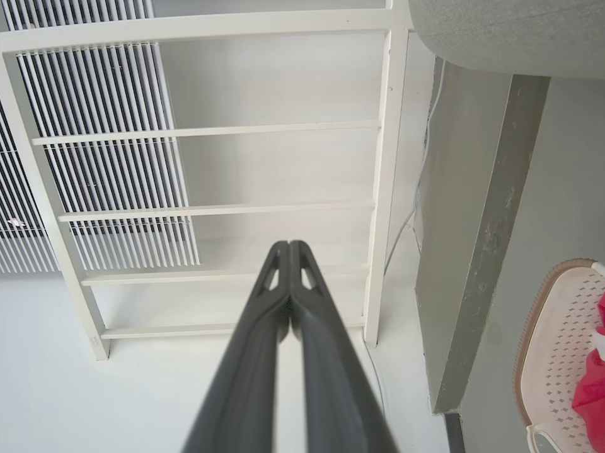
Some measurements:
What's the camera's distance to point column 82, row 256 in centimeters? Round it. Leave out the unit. 86
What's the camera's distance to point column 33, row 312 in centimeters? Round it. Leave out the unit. 97
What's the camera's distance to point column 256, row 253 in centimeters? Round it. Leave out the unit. 107
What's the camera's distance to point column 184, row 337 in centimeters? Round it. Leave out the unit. 97
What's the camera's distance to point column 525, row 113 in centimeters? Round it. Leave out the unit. 58
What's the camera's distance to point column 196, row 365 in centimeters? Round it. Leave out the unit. 94
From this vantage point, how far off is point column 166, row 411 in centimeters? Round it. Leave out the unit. 89
